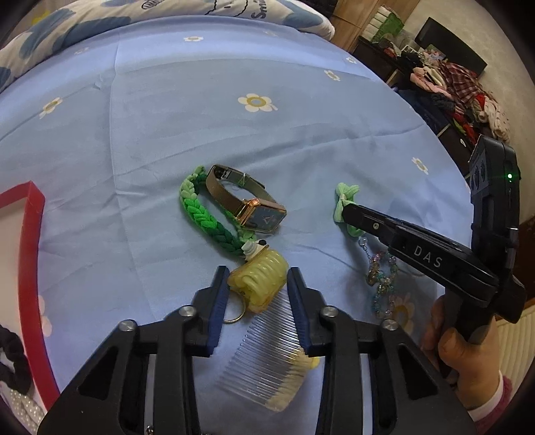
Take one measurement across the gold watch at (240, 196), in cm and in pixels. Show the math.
Physical size ~ 6.5 cm
Opposite edges: (209, 170), (277, 226)
Size in the image = sqrt((277 - 209)**2 + (226 - 170)**2) = 88 px
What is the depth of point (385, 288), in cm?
16.0
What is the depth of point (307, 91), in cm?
29.8
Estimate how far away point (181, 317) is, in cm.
7.3
